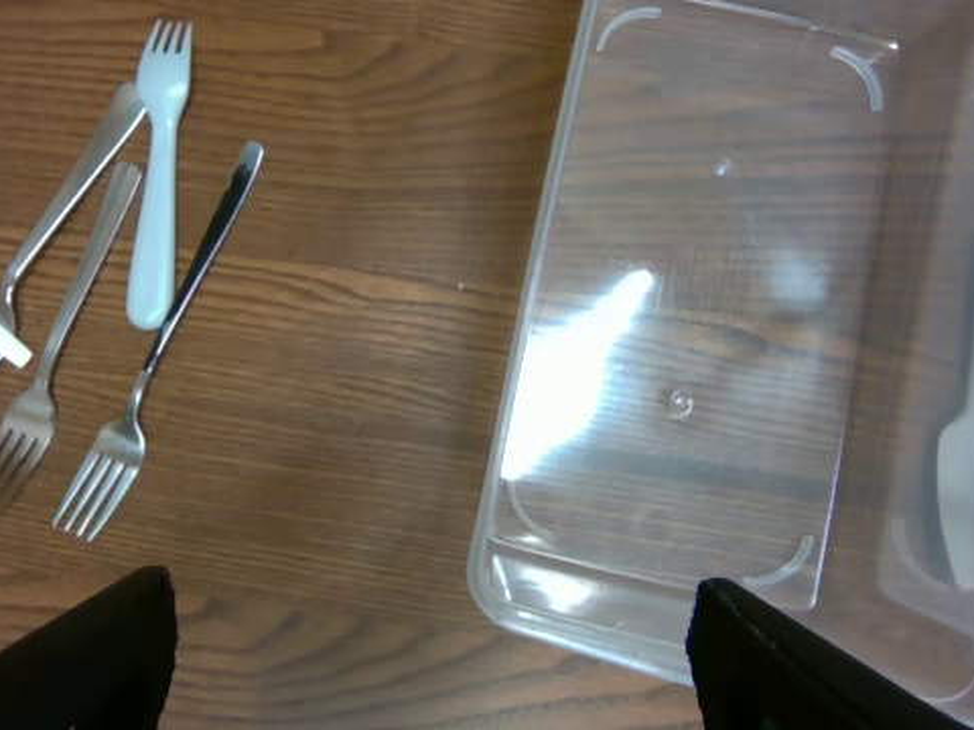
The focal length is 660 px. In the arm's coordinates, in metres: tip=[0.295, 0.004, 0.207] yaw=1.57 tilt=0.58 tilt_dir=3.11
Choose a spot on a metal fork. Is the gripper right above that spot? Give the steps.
Metal fork: pixel (112, 465)
Where the gripper would land: (425, 497)
Offset right in the picture ≈ -0.147 m
Offset up in the picture ≈ 0.014 m
Picture right, in the arm's axes = (cos(yaw), sin(yaw)) = (cos(1.57), sin(1.57)) = (0.001, 1.000)
Picture up, in the arm's axes = (-sin(yaw), cos(yaw)) = (-1.000, 0.001)
Move = offset right × picture right + offset up × picture up = -0.147 × (0.001, 1.000) + 0.014 × (-1.000, 0.001) = (-0.014, -0.147) m
Goal = tip + move = (0.295, 0.004) + (-0.014, -0.147) = (0.281, -0.143) m
Length of the move = √((-0.014)² + (-0.147)²) = 0.148 m
Lined up (within 0.02 m)? 0.148 ≥ 0.02, so no
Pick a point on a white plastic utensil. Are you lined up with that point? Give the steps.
White plastic utensil: pixel (165, 57)
Where the gripper would land: (425, 497)
Offset right in the picture ≈ -0.130 m
Offset up in the picture ≈ 0.213 m
Picture right, in the arm's axes = (cos(yaw), sin(yaw)) = (cos(1.57), sin(1.57)) = (0.001, 1.000)
Picture up, in the arm's axes = (-sin(yaw), cos(yaw)) = (-1.000, 0.001)
Move = offset right × picture right + offset up × picture up = -0.130 × (0.001, 1.000) + 0.213 × (-1.000, 0.001) = (-0.213, -0.130) m
Goal = tip + move = (0.295, 0.004) + (-0.213, -0.130) = (0.082, -0.126) m
Length of the move = √((-0.213)² + (-0.130)²) = 0.250 m
Lined up (within 0.02 m)? 0.250 ≥ 0.02, so no
